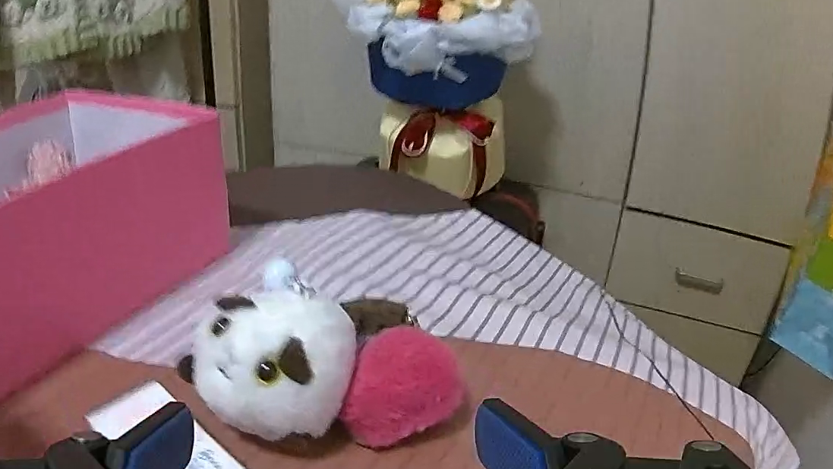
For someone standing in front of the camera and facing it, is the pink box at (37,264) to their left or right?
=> right
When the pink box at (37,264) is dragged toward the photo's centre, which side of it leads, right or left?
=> right
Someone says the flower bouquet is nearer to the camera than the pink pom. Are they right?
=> no
